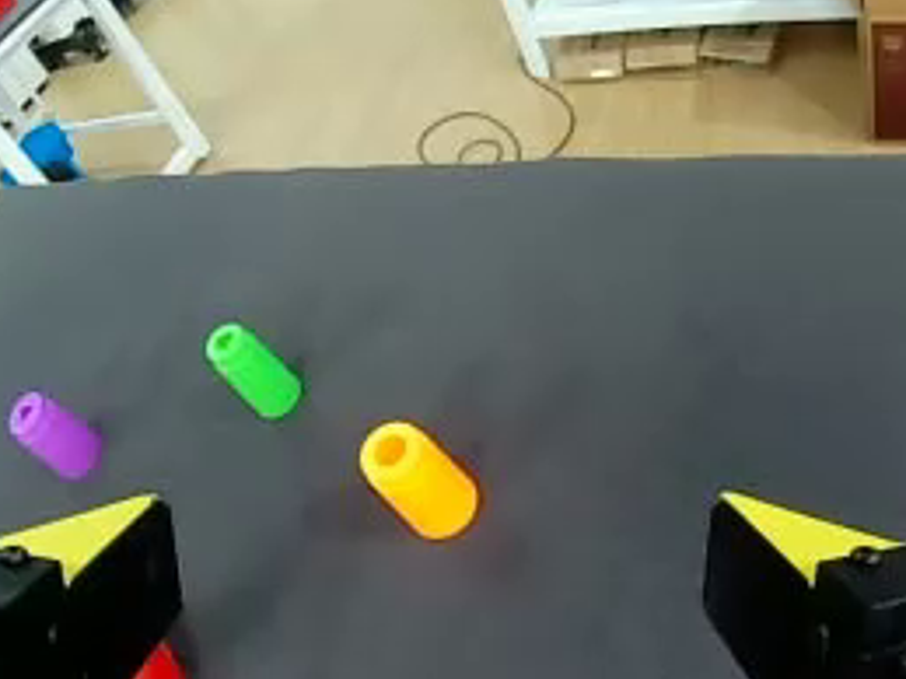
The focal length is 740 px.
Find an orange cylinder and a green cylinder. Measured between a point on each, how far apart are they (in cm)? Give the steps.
Orange cylinder: pixel (425, 484), depth ≈ 29.1 cm
Green cylinder: pixel (239, 351), depth ≈ 36.8 cm
Difference in the image plane ≈ 10.9 cm
Depth difference = 36.8 − 29.1 = 7.7 cm
Distance = √(difference in the image plane² + depth difference²) = √(10.9² + 7.7²) = 13.3 cm
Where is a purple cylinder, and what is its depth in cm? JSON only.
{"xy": [43, 428], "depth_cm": 39.0}
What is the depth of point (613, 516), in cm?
28.7
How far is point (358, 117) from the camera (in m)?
2.077
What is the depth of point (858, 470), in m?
0.257
